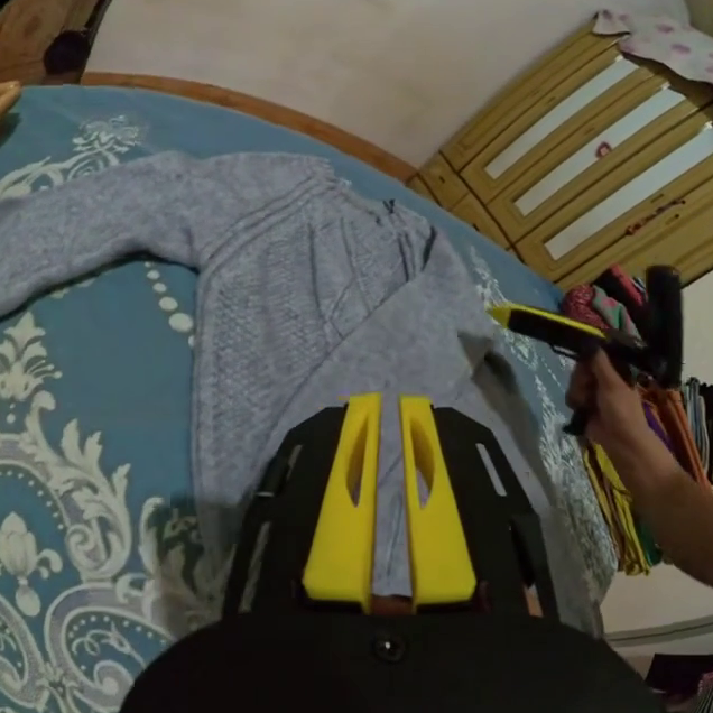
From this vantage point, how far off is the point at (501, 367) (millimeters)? 630 mm.
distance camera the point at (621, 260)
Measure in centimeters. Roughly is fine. 152 cm.
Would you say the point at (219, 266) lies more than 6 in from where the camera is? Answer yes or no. Yes.
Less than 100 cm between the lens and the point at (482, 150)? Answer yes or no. No.
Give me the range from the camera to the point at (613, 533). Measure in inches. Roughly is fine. 23 in.
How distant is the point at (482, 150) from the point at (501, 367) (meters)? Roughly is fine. 2.65 m.
